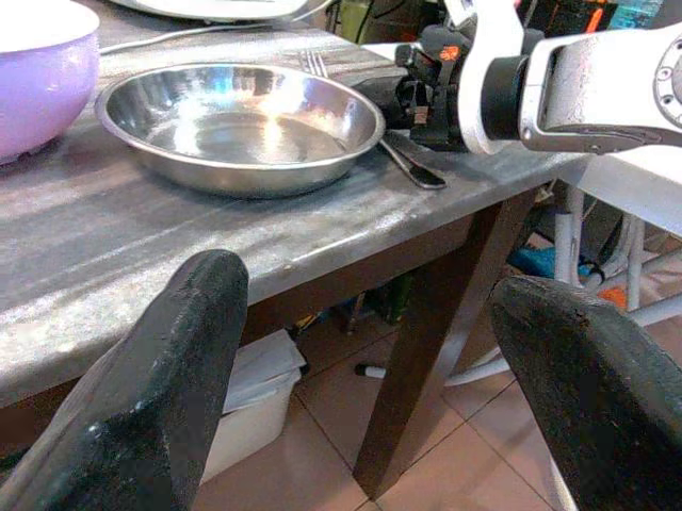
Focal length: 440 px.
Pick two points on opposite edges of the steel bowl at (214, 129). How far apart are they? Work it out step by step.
Actual span ~ 14.1 cm
Edge pixels: (103, 124), (380, 137)
Apparent span = sqrt((380 - 103)**2 + (137 - 124)**2) = 277 px
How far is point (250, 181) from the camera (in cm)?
21.7
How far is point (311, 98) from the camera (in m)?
0.298
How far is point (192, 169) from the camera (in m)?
0.211
